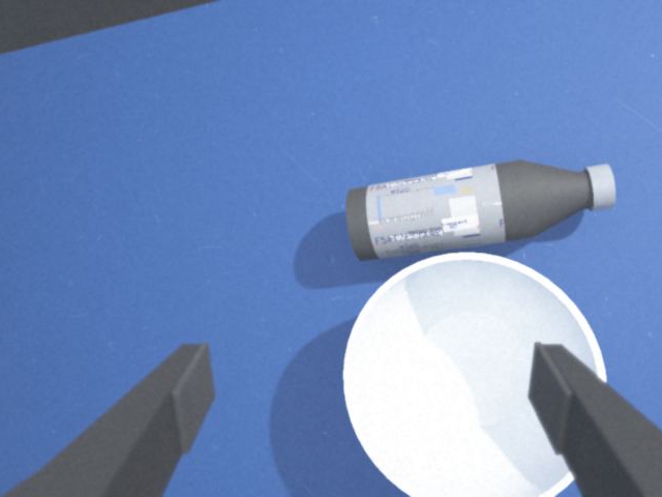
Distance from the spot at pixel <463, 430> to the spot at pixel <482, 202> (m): 0.16
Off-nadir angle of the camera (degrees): 20
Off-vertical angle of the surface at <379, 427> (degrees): 15
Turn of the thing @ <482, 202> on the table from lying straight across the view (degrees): 5
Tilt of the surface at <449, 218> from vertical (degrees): 66
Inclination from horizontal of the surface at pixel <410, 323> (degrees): 51
